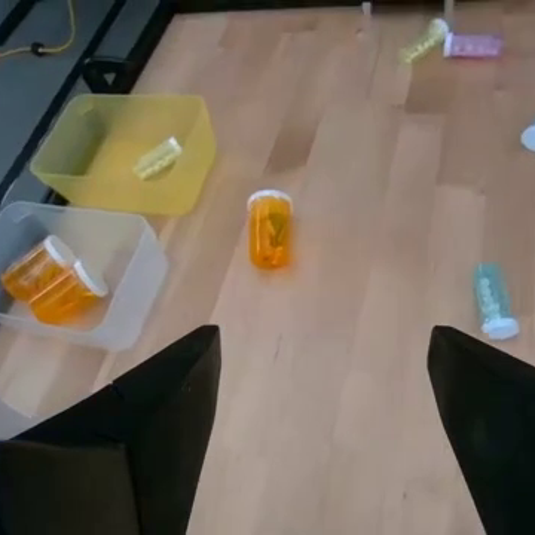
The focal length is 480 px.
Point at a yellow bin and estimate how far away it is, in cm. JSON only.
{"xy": [115, 127], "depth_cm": 61.8}
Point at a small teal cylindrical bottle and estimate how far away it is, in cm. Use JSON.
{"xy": [501, 326], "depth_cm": 38.2}
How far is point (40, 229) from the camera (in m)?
0.544
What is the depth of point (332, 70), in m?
0.612
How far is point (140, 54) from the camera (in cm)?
70.3
